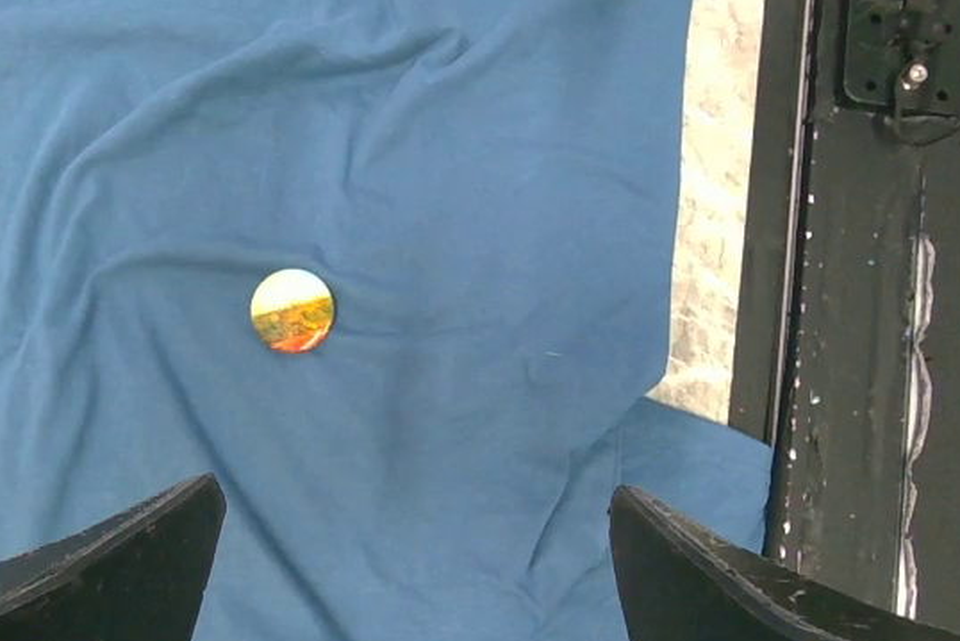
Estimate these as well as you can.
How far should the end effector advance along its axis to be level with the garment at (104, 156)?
25.8 cm along the approach axis.

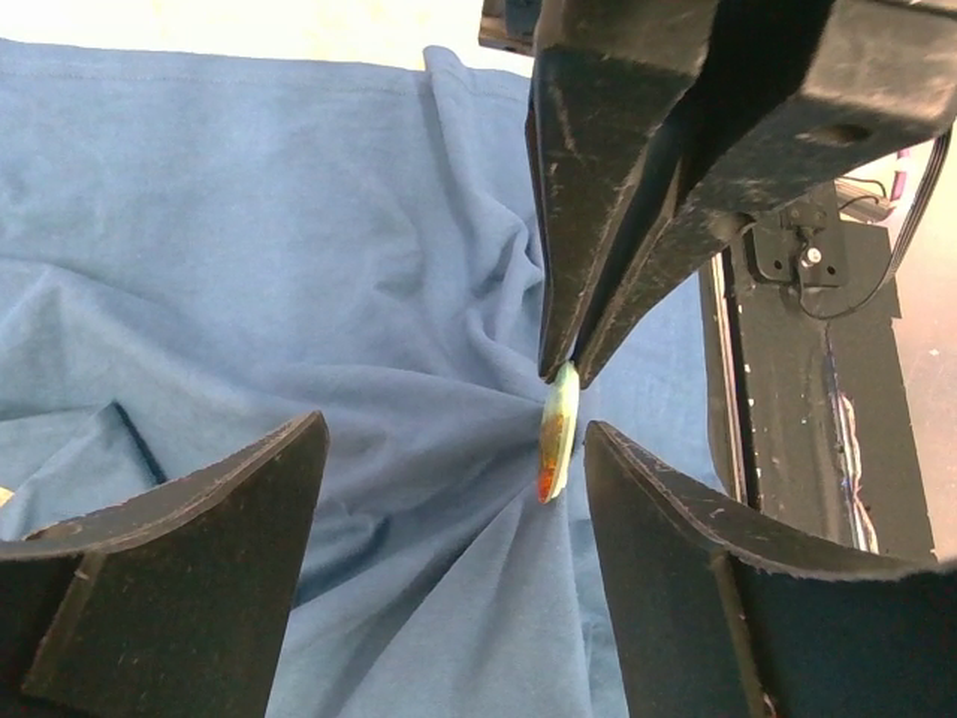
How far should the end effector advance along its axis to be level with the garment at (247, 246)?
15.3 cm along the approach axis.

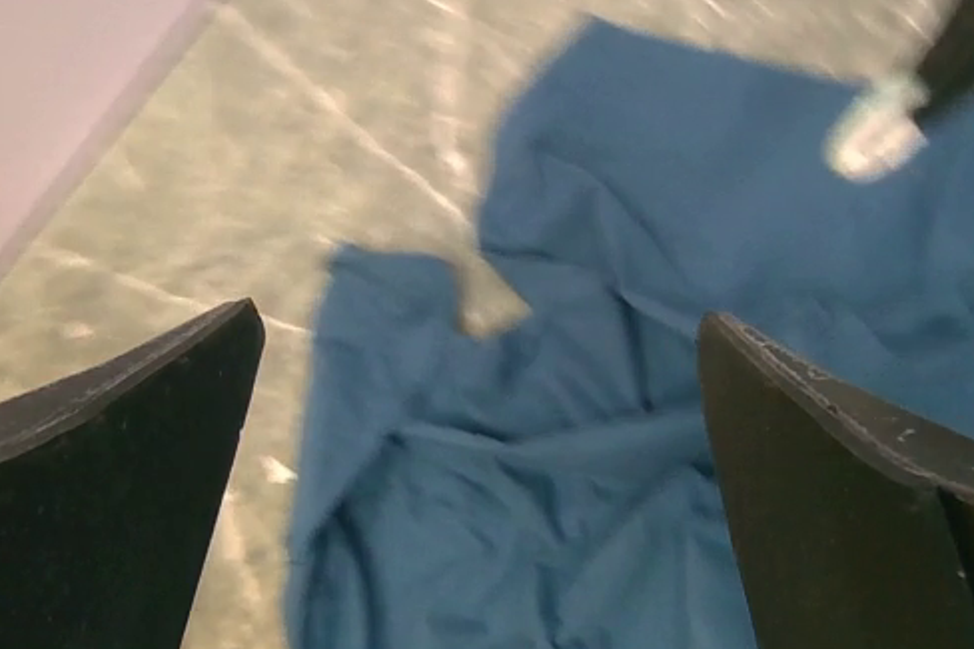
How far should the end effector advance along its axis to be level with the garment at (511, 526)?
6.9 cm along the approach axis.

